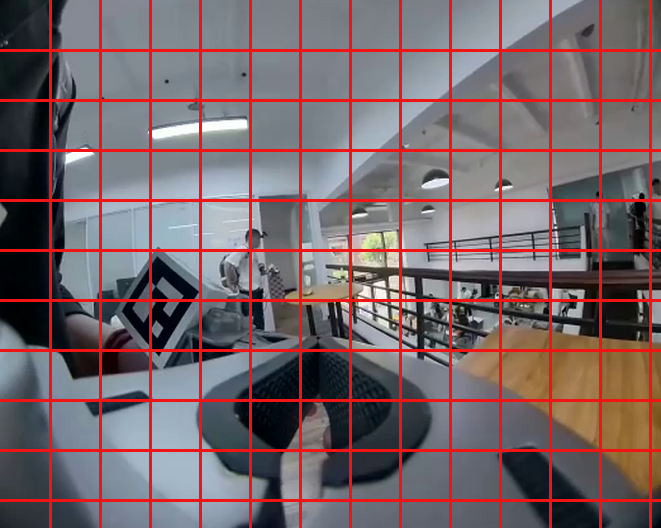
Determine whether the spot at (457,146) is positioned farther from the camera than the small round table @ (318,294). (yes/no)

yes

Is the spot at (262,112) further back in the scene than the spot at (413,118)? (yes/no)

yes

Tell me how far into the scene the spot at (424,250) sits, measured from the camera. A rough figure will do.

657 cm

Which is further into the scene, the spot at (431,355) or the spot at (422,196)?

the spot at (422,196)

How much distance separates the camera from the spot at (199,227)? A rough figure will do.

270 cm

